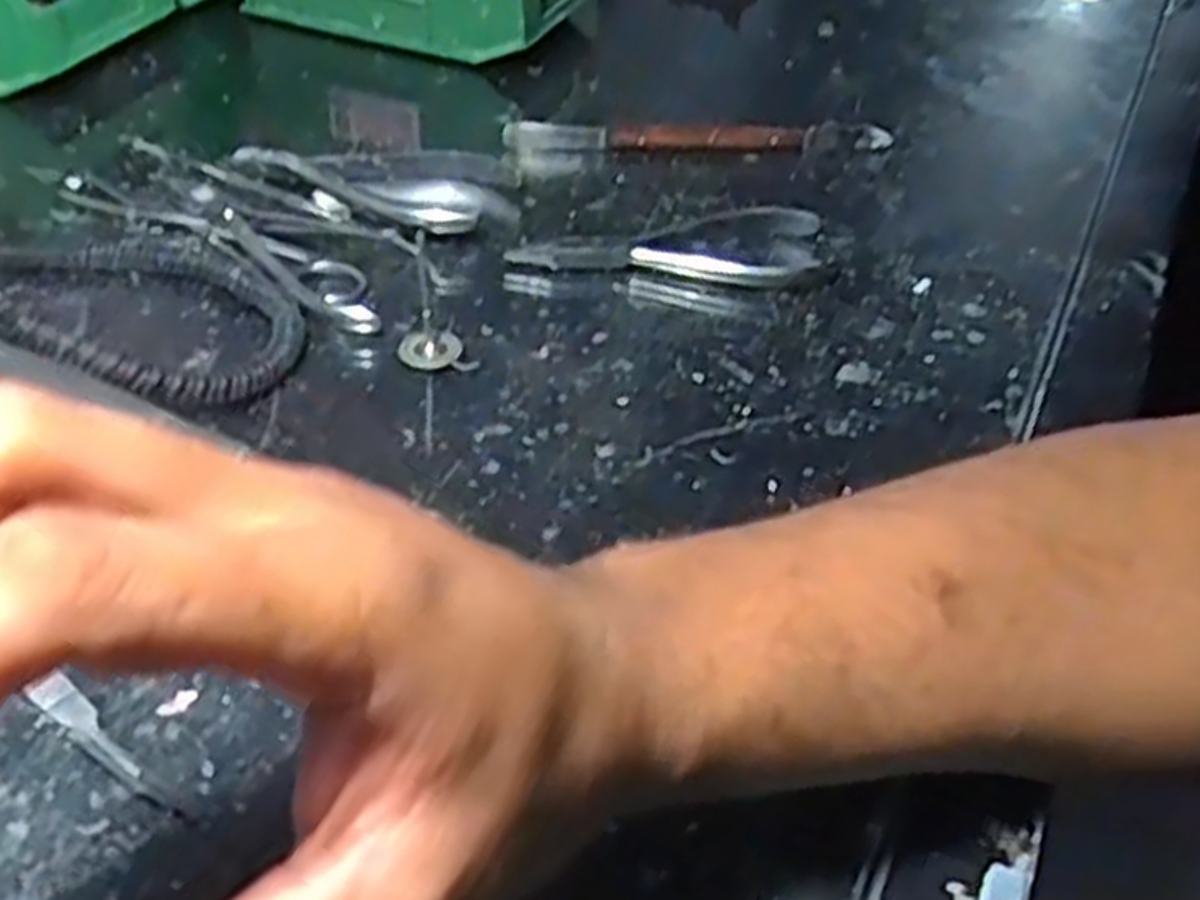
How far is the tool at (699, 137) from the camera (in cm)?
54.2
